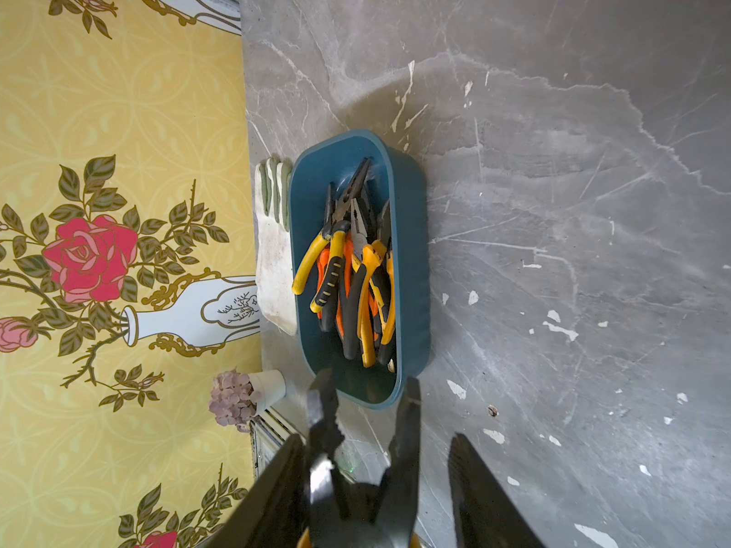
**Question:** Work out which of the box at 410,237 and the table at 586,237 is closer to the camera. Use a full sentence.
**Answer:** Depth-wise, of the box at 410,237 and the table at 586,237, the nearer is the table.

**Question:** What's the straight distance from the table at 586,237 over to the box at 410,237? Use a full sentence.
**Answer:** The segment joining the table at 586,237 and the box at 410,237 has a length of 0.129m.

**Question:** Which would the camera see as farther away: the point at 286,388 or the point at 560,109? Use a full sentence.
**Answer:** Seen from the camera, of the point at 286,388 and the point at 560,109 the further one is the point at 286,388.

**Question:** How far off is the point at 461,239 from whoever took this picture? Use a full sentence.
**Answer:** The z-distance from the camera to the point at 461,239 is 0.281m.

